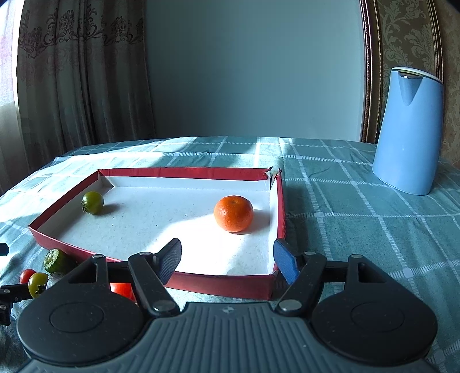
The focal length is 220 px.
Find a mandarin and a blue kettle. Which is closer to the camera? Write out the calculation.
Mandarin: pixel (233, 213), depth ≈ 22.9 cm
Blue kettle: pixel (408, 132), depth ≈ 27.1 cm
Comparison: 22.9 < 27.1
Closer to the camera: mandarin
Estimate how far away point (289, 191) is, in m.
0.317
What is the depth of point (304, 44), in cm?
77.4
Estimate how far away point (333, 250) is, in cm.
20.4
